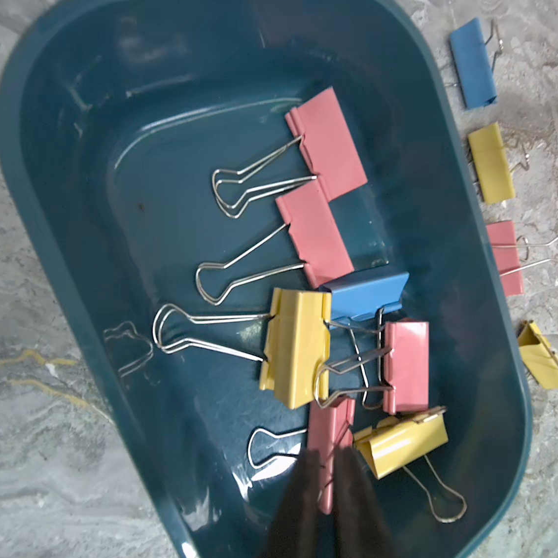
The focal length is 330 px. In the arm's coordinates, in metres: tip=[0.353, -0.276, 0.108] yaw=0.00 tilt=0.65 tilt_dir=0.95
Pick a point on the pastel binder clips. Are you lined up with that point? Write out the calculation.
Pastel binder clips: pixel (296, 346)
Spot straight below the gripper: (263, 386)
Offset right in the picture ≈ 0.010 m
Offset up in the picture ≈ 0.021 m
Picture right, in the arm's axes = (cos(yaw), sin(yaw)) = (cos(0.00), sin(0.00)) = (1.000, 0.000)
Picture up, in the arm's axes = (-sin(yaw), cos(yaw)) = (0.000, 1.000)
Move = offset right * picture right + offset up * picture up = 0.010 * (1.000, 0.000) + 0.021 * (0.000, 1.000) = (0.010, 0.021) m
New position = tip + move = (0.353, -0.276) + (0.010, 0.021) = (0.363, -0.255) m
Length of the move = sqrt(0.010^2 + 0.021^2) = 0.023 m
Lined up (within 0.02 m)? 0.023 >= 0.02, so no
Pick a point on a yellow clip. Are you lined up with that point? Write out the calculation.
Yellow clip: pixel (404, 442)
Spot straight below the gripper: (263, 386)
Offset right in the picture ≈ 0.077 m
Offset up in the picture ≈ -0.035 m
Picture right, in the arm's axes = (cos(yaw), sin(yaw)) = (cos(0.00), sin(0.00)) = (1.000, 0.000)
Picture up, in the arm's axes = (-sin(yaw), cos(yaw)) = (0.000, 1.000)
Move = offset right * picture right + offset up * picture up = 0.077 * (1.000, 0.000) + (-0.035) * (0.000, 1.000) = (0.077, -0.035) m
New position = tip + move = (0.353, -0.276) + (0.077, -0.035) = (0.430, -0.311) m
Length of the move = sqrt(0.077^2 + (-0.035)^2) = 0.085 m
Lined up (within 0.02 m)? 0.085 >= 0.02, so no
